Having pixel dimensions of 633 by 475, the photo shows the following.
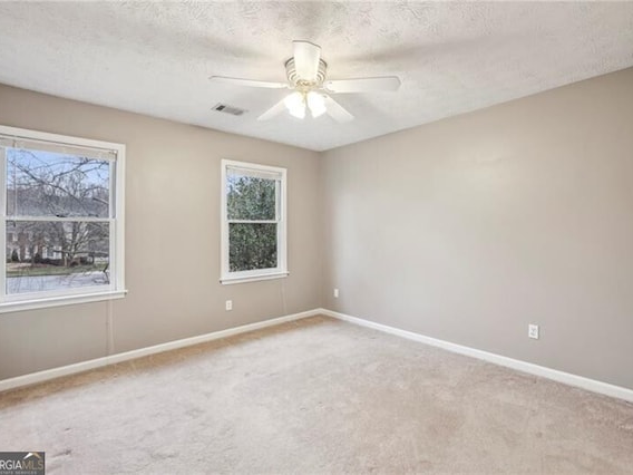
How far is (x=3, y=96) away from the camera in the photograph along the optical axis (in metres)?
2.96

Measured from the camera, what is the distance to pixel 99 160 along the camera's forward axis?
11.4ft

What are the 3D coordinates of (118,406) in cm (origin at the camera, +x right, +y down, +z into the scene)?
(-144, 124, 264)

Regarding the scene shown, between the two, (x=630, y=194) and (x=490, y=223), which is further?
(x=490, y=223)

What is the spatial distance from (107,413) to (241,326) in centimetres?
198

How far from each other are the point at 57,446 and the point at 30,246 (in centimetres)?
176

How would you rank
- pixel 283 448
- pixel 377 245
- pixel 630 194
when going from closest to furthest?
pixel 283 448
pixel 630 194
pixel 377 245

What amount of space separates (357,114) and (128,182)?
239cm

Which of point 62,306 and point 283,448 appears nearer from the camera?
point 283,448

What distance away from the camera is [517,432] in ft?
7.13

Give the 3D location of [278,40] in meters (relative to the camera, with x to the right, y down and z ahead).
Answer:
(-0.24, -1.23, 2.21)

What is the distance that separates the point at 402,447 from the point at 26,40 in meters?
3.42

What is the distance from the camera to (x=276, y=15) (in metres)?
1.96

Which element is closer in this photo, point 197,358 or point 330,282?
point 197,358

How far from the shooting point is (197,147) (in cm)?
405

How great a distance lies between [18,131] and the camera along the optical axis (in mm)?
3009

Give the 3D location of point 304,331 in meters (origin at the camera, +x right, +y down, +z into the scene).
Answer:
(-0.14, 1.18, 4.42)

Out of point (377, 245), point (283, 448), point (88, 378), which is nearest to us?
point (283, 448)

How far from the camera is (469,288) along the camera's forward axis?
11.5 feet

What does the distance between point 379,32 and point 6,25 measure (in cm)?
219

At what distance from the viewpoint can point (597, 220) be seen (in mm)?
2664

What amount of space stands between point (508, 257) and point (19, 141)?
4383 millimetres

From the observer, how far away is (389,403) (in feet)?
8.47
